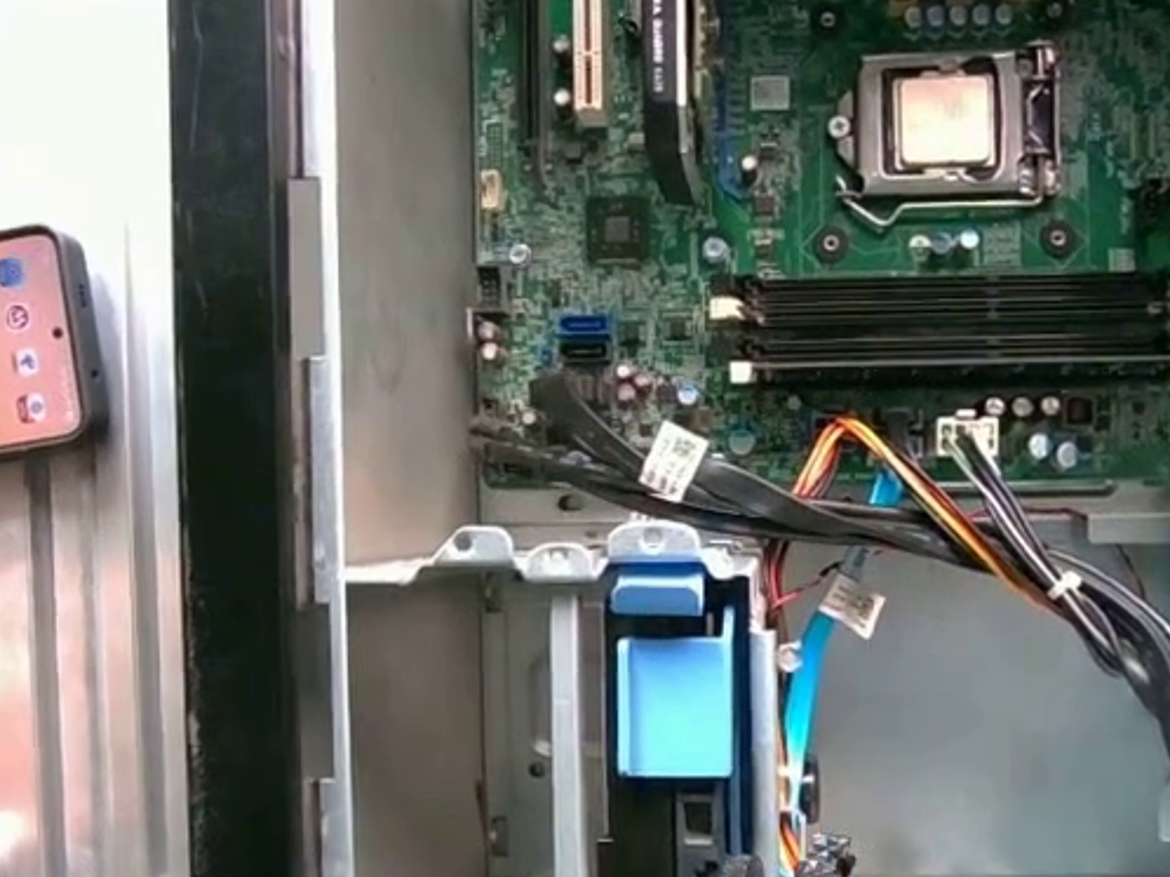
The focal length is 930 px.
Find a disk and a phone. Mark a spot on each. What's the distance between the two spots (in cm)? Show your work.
Disk: pixel (673, 699), depth ≈ 17.5 cm
Phone: pixel (24, 346), depth ≈ 32.8 cm
Gap in the image plane ≈ 25.9 cm
Depth gap = 32.8 - 17.5 = 15.3 cm
Total distance = √(gap in the image plane² + depth gap²) = √(25.9² + 15.3²) = 30.1 cm
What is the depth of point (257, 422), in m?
0.159
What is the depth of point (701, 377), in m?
0.311
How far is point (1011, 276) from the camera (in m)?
0.301
